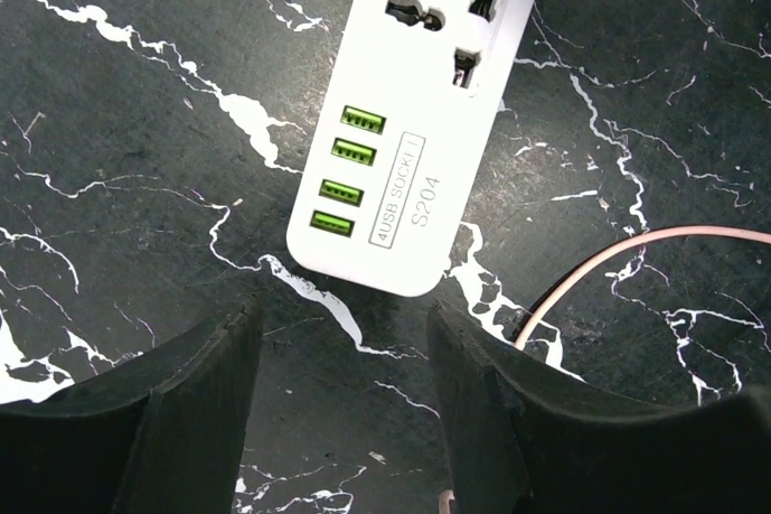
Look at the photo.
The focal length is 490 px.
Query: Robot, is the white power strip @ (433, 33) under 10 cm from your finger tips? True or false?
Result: true
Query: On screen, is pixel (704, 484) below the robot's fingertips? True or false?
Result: true
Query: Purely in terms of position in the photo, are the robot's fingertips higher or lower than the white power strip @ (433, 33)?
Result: lower
